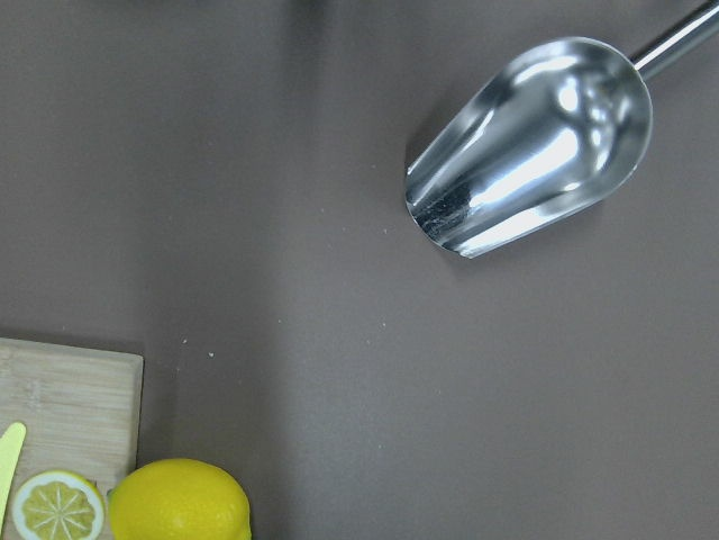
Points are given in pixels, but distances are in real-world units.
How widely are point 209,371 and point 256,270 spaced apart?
77mm

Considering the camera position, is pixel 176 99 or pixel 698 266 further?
pixel 698 266

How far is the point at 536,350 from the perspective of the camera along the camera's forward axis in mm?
355

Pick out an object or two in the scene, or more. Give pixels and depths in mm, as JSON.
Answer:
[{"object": "metal scoop", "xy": [528, 140], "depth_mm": 317}]

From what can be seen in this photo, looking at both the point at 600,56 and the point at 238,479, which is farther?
the point at 238,479

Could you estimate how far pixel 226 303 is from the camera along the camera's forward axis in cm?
34.7

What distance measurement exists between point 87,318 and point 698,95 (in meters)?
0.428

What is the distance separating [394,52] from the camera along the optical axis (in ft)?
1.077

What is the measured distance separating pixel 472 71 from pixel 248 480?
313mm

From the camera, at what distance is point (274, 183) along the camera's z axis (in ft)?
1.106

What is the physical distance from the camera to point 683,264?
1.149 ft

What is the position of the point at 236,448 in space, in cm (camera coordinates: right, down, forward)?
(-8.6, 12.5, 36.0)

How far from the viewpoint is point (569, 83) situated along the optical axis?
308 millimetres

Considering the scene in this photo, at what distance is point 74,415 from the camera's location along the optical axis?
0.338 meters

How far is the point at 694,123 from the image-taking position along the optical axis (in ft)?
1.111

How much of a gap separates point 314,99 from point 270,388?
194 millimetres

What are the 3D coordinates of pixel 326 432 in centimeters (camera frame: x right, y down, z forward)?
(-2.4, 11.4, 36.0)
